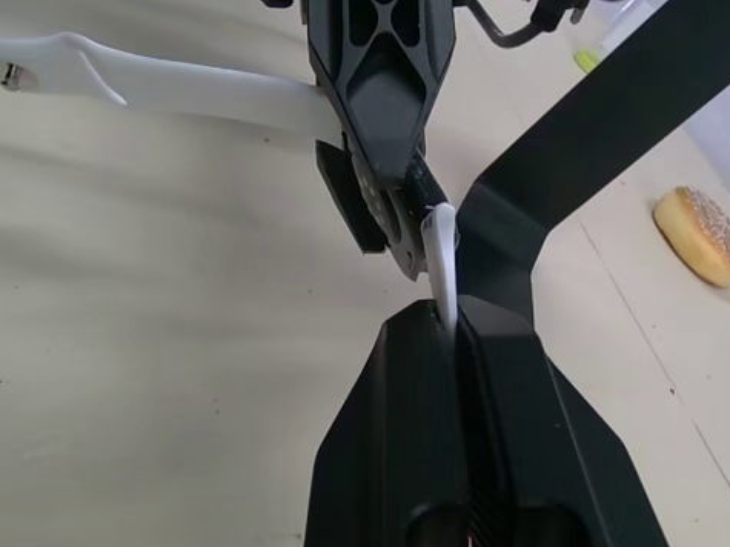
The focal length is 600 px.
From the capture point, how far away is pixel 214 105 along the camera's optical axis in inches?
4.96

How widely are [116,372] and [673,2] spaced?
0.250 metres

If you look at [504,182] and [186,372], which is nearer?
[186,372]

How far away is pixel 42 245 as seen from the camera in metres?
0.182

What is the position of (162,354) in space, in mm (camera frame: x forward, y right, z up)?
(184, -61, -24)

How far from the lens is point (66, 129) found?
0.688 feet

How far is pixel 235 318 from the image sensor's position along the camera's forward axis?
0.204m

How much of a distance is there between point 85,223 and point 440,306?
148 millimetres

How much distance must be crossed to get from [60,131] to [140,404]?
0.102 metres

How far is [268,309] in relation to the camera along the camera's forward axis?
21.4cm

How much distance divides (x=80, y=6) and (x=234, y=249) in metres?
0.127

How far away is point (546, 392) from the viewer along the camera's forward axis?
0.223ft

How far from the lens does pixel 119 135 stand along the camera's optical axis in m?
0.220

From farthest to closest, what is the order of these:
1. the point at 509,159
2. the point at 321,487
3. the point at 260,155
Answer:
the point at 509,159 > the point at 260,155 > the point at 321,487

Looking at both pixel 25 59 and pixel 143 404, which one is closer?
pixel 25 59

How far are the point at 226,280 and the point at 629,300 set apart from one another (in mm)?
286

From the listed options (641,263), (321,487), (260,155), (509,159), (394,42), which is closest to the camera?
(321,487)

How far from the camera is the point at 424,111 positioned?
11.2 centimetres

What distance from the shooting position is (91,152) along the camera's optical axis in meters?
0.210

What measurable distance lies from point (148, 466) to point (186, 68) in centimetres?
10.5

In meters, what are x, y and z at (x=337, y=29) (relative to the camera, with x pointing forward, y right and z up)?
(0.114, -0.005, 0.046)

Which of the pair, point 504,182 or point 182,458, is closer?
point 182,458

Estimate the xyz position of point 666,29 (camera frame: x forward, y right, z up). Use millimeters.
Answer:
(246, 127, 103)
